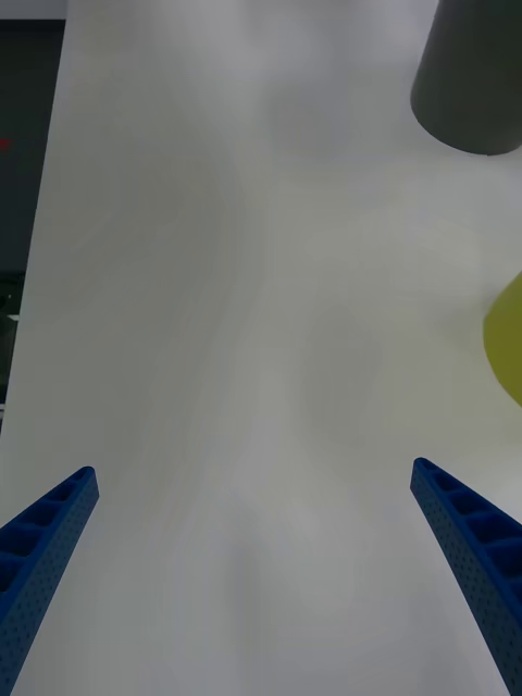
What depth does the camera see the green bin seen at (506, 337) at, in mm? about 375 millimetres
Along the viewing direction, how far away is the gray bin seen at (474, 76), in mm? about 434 millimetres
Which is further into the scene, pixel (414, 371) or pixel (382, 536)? pixel (414, 371)
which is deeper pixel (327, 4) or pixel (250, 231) pixel (327, 4)
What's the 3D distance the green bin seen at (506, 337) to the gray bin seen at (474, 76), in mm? about 277 millimetres
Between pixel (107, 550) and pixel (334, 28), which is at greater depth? pixel (334, 28)
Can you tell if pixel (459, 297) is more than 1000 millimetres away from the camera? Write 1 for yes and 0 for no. 0
